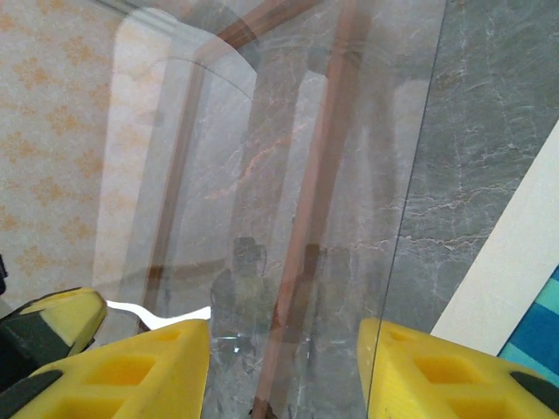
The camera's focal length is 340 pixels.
How far is the spot at (x=472, y=89) from me, looking through this camera in cm? Roughly is fine.
Answer:
16 centimeters.
How far is the spot at (x=222, y=112) from me, looking through this camera in cm? Roughly is fine.
Answer:
40 centimeters.
How far is the spot at (x=231, y=86) from me, looking through this camera in cm? Roughly is fine.
Answer:
39 centimeters.
How far is the spot at (x=468, y=255) from me, looking through this camera in cm? Roughly is fine.
Answer:
15 centimeters.
